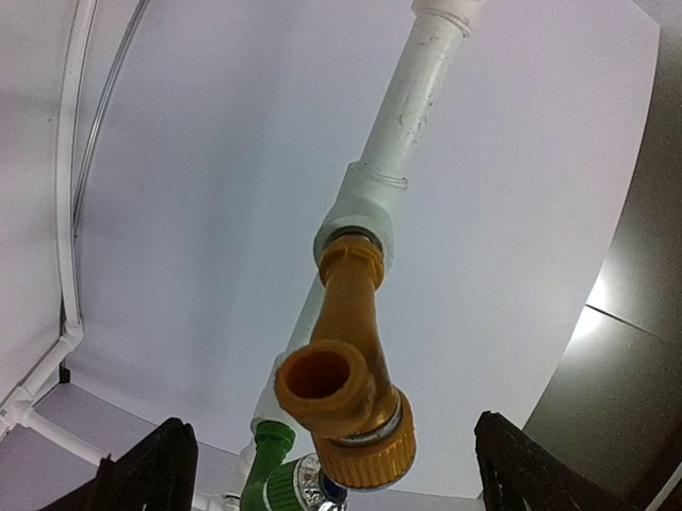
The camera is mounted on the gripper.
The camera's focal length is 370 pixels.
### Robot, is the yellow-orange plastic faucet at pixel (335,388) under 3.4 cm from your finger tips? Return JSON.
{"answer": true}

